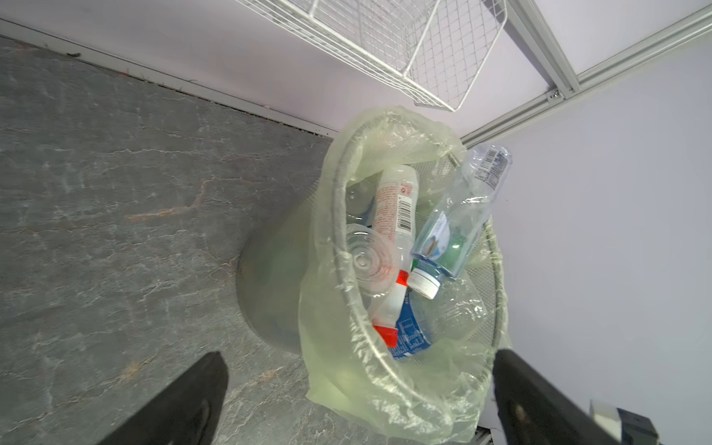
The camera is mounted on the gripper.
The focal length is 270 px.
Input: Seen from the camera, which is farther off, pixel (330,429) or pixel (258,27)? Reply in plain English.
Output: My answer is pixel (330,429).
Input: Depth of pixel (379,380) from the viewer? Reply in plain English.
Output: Somewhere near 18.0 centimetres.
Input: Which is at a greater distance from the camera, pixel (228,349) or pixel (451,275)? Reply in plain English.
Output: Pixel (228,349) lies farther out.
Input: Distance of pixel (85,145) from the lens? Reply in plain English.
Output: Estimated at 32.5 centimetres.
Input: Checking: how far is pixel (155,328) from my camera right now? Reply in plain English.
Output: About 33.0 centimetres.
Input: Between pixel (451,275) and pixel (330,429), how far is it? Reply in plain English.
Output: ~33.5 centimetres
